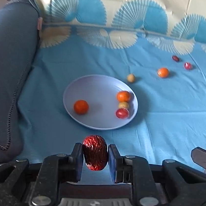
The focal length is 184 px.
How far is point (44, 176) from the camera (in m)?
0.076
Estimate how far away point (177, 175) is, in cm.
7.9
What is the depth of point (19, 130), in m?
0.392
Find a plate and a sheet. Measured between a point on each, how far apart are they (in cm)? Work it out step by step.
Plate: at (77, 92), depth ≈ 50.4 cm
Sheet: at (187, 116), depth ≈ 49.1 cm
Offset in the image plane ≈ 32.9 cm
Depth offset = 50.4 − 49.1 = 1.3 cm
Distance = √(offset in the image plane² + depth offset²) = √(32.9² + 1.3²) = 32.9 cm
